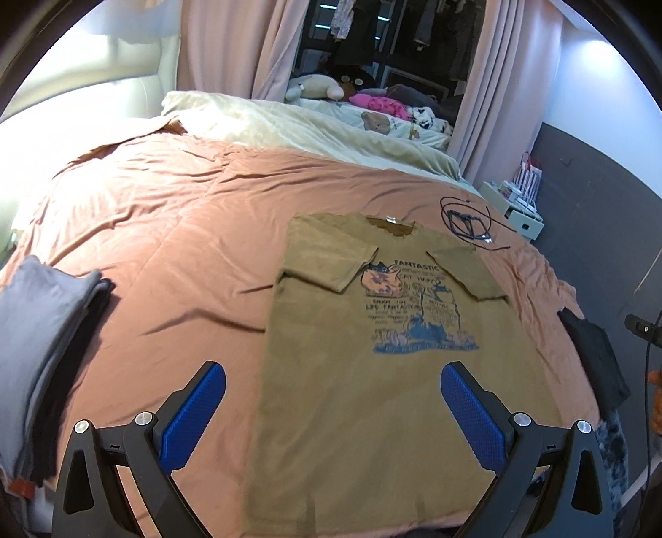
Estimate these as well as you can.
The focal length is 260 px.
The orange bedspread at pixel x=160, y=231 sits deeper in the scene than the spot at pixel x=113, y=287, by 0.160 m.
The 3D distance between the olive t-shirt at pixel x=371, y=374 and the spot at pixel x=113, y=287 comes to 0.415 m.
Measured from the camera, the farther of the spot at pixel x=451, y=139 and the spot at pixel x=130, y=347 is the spot at pixel x=451, y=139.
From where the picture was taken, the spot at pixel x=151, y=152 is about 0.608 m away.
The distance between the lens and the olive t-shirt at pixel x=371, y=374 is 0.317 m.
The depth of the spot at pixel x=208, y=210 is 0.560 m.
